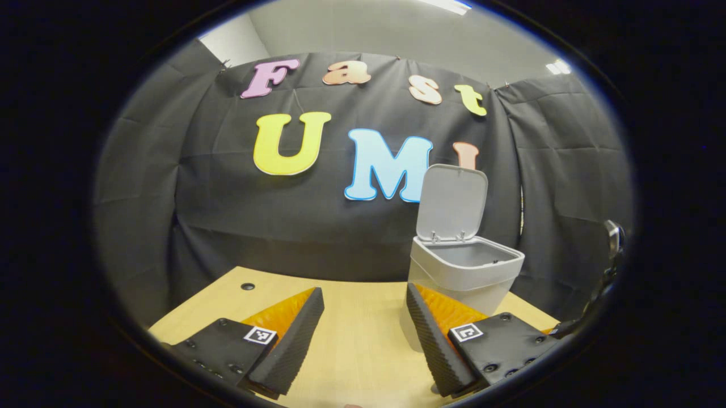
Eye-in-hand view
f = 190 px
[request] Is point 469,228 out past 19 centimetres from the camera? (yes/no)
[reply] Yes
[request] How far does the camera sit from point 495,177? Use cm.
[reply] About 75.3 centimetres
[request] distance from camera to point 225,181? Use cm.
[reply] About 63.8 centimetres
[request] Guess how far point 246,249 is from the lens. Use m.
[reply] About 0.680 metres
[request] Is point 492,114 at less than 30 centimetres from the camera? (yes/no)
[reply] No
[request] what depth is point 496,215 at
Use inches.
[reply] About 30.2 inches
